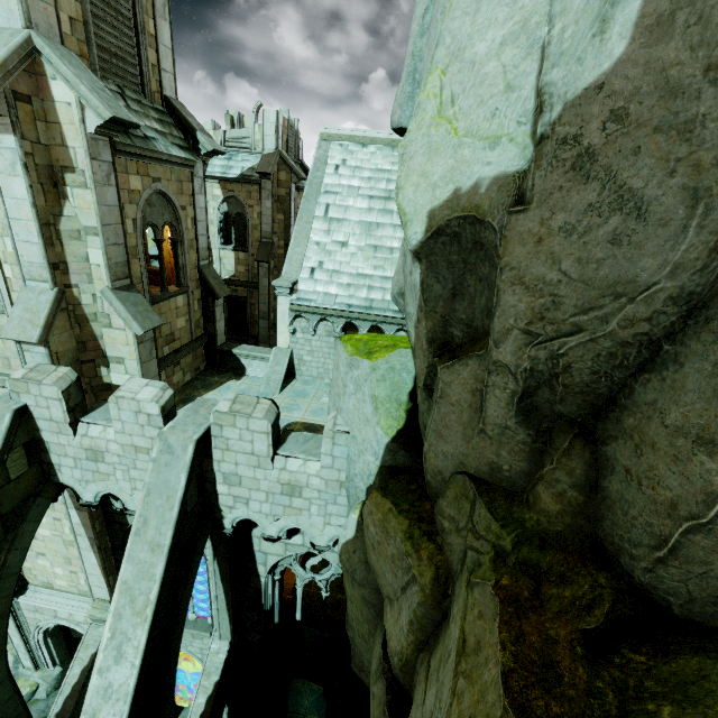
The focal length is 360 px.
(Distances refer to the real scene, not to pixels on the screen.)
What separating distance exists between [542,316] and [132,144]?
1028 centimetres

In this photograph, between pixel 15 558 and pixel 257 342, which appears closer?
pixel 15 558

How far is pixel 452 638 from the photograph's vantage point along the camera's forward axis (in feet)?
12.5

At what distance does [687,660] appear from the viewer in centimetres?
284

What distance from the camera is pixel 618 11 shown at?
255 centimetres

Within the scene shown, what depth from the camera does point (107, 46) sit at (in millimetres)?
8969

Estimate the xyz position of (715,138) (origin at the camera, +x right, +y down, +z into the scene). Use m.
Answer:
(2.32, -1.43, 2.33)

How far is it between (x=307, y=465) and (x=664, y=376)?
6.63 m

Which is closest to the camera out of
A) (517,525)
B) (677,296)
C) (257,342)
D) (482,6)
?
(677,296)

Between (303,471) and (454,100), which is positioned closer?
(454,100)

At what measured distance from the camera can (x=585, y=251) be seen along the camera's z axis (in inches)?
118

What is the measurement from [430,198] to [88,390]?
33.8 ft

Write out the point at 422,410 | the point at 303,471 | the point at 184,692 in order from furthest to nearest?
the point at 184,692 > the point at 303,471 > the point at 422,410

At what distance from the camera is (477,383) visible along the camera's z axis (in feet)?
14.5

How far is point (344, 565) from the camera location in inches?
269

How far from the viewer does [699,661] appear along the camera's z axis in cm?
279

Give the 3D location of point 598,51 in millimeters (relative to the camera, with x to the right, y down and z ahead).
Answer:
(1793, -2305, 2688)

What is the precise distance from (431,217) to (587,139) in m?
1.86

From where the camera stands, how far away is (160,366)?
37.2 feet

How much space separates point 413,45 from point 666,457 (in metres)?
7.77

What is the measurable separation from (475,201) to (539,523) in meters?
3.54

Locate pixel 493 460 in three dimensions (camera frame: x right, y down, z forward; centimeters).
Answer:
(164, 124, 438)

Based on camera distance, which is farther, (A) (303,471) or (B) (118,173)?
(B) (118,173)
